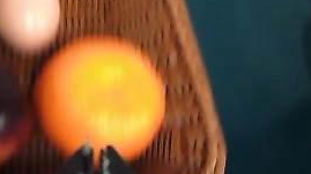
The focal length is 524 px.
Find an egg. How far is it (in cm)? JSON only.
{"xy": [28, 7], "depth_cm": 32.5}
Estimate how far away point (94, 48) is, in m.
0.31
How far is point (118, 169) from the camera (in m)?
0.11
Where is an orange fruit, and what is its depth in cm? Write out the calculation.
Pixel: (101, 96)
Edge pixels: (33, 91), (165, 101)
Apparent size = sqrt((165 - 33)^2 + (101 - 91)^2) = 132 px
Real size ≈ 7.6 cm
Distance from the camera = focal length * real size / apparent size = 524 * 7.6 / 132 = 30.2 cm
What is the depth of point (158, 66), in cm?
34.3
